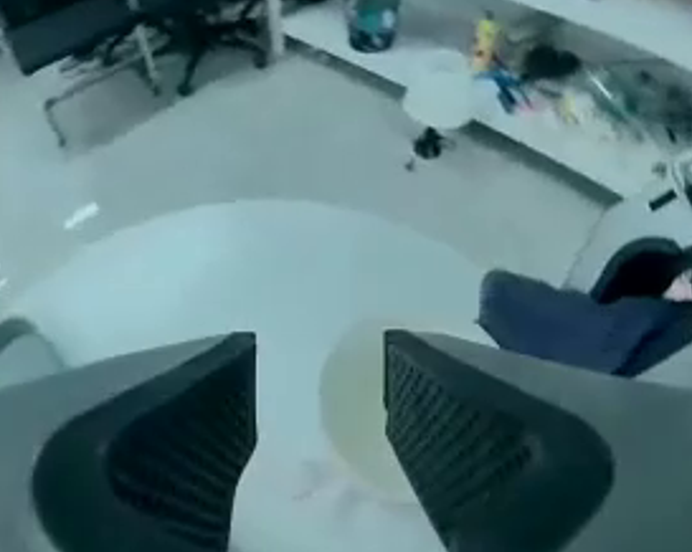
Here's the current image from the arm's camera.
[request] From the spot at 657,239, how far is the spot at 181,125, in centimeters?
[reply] approx. 151.7 centimeters
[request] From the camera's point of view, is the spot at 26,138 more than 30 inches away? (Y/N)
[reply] Y
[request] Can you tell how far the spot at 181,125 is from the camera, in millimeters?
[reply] approx. 1325 millimeters
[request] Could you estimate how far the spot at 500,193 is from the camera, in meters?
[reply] approx. 1.185 meters
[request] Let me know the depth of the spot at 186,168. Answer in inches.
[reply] approx. 48.2 inches
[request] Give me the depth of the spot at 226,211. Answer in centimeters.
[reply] approx. 31.5 centimeters
